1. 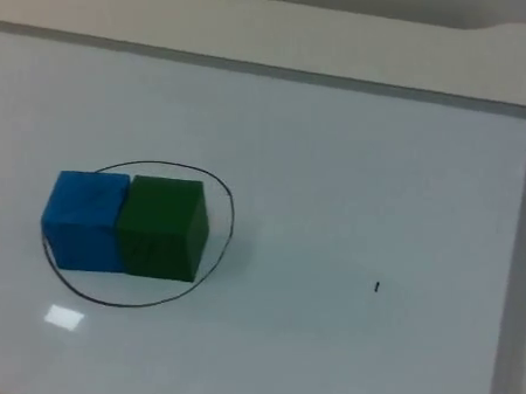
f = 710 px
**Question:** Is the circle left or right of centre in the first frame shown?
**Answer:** left

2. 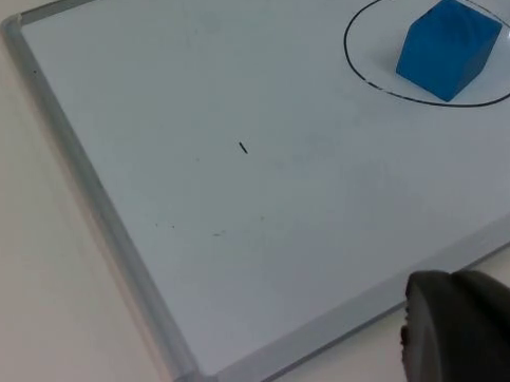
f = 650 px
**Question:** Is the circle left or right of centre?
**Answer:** right

